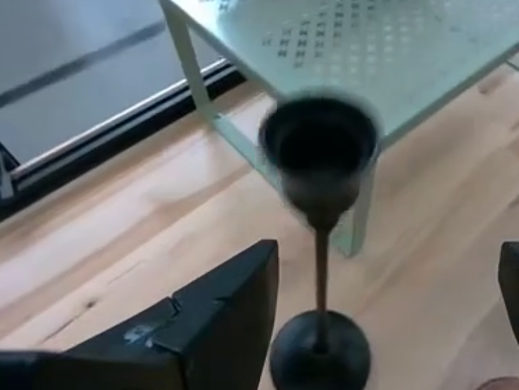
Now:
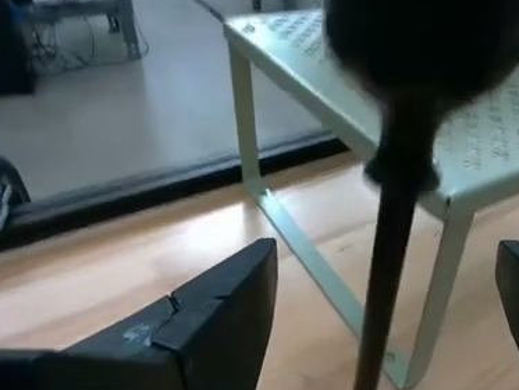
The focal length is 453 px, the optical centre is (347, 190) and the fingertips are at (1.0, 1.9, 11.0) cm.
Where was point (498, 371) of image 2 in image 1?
[414, 229]
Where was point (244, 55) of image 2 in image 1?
[178, 17]
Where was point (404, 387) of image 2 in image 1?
[350, 255]
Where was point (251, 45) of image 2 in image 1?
[183, 11]
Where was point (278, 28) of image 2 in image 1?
out of view
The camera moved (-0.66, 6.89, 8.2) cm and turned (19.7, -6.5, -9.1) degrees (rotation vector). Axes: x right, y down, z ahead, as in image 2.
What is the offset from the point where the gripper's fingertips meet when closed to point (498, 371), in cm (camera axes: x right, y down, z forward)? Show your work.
In image 1: (414, 229)
Lens distortion: small
With the camera's turn undone = (414, 229) rotated by (-19.7, 6.5, 9.1) degrees = (456, 417)
Parallax in y = 417 − 371 = 46 px
Pixels from centre = 417 − 190 = 227 px
Depth = (focal length × move down − pixels from centre × move ahead) ÷ parallax = (453 × 6.89 − 227 × 8.2) ÷ 46 = (3121.17 − 1861.4) ÷ 46 = 1259.77 ÷ 46 = 27.4 cm
Right of the camera = (x − centre x) × depth ÷ focal length = (498 − 347) × 27.4 ÷ 453 = 9.1 cm
Down from the camera = (y − centre y) × depth ÷ focal length = (371 − 190) × 27.4 ÷ 453 = 10.9 cm
Offset = (right, down, depth) − fingertips = (9.1, 10.9, 27.4) − (1.0, 1.9, 11.0) = (8.1, 9.0, 16.4) cm
Between the fingers? no
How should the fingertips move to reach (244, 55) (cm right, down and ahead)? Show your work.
In image 1: (178, 17)
Lens distortion: small
With the camera's turn undone = (178, 17) rotated by (-19.7, 6.5, 9.1) degrees = (259, 165)
Parallax in y = 165 − 55 = 110 px
Pixels from centre = 165 − 190 = -25 px
Depth = (focal length × move down − pixels from centre × move ahead) ÷ parallax = (453 × 6.89 − (-25) × 8.2) ÷ 110 = (3121.17 − (-205)) ÷ 110 = 3326.17 ÷ 110 = 30.2 cm
Right of the camera ≈ -7.0 cm
Down from the camera ≈ -9.1 cm
Offset = (right, down, depth) − fingertips = (-7.0, -9.1, 30.2) − (1.0, 1.9, 11.0) = (-8.0, -11.0, 19.2) cm
Between the fingers? no
